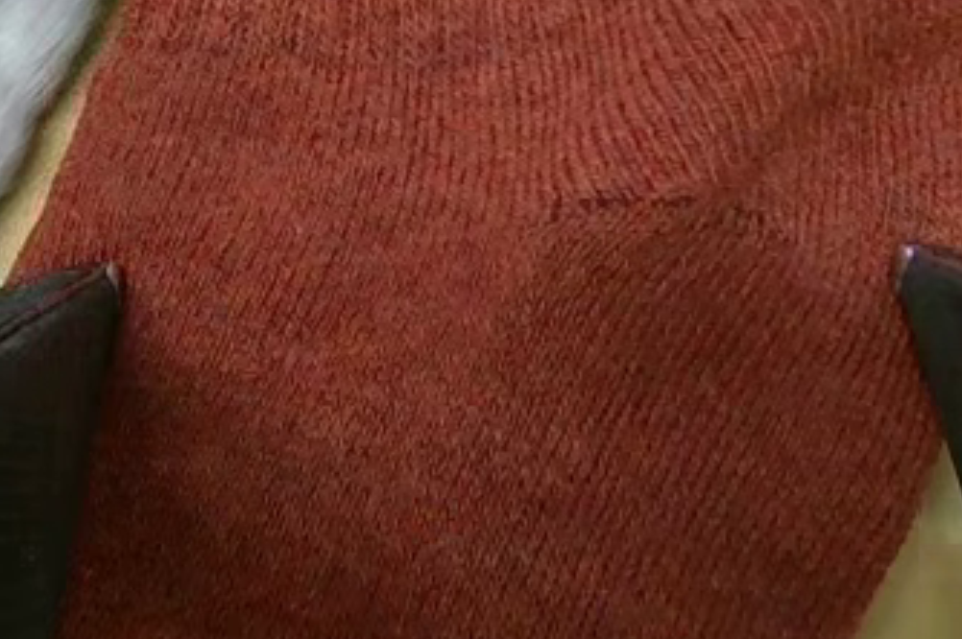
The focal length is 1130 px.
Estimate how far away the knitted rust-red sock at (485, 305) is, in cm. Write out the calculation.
Actual size ≈ 6.8 cm
Endpoints: (129, 287), (903, 328)
Size in pixels = √((903 - 129)² + (328 - 287)²) = 775 px
Distance = focal length × actual size / size in pixels = 1130 × 6.8 / 775 = 9.9 cm
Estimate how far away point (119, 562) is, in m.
0.095
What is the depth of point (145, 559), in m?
0.096
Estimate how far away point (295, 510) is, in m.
0.095
